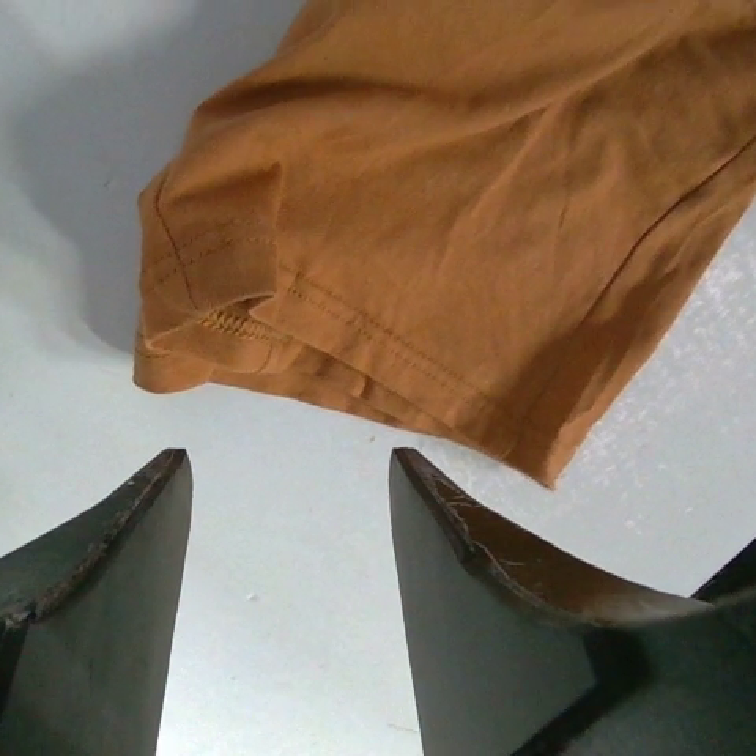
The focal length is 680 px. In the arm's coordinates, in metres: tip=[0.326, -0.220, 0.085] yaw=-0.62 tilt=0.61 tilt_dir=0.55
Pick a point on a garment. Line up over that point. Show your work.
Garment: pixel (444, 203)
Where the gripper would land: (231, 373)
Gap right in the image ≈ 0.069 m
Gap up in the image ≈ 0.051 m
Image right, in the arm's axes = (cos(yaw), sin(yaw)) = (cos(-0.62), sin(-0.62)) = (0.814, -0.581)
Image up, in the arm's axes = (-sin(yaw), cos(yaw)) = (0.581, 0.814)
Move = gap right · image right + gap up · image up = 0.069 · (0.814, -0.581) + 0.051 · (0.581, 0.814) = (0.086, 0.001) m
Goal = tip + move = (0.326, -0.220) + (0.086, 0.001) = (0.412, -0.219) m
Distance to move = √(0.086² + 0.001²) = 0.086 m
Lined up before the move (within 0.02 m)? 0.086 ≥ 0.02, so no
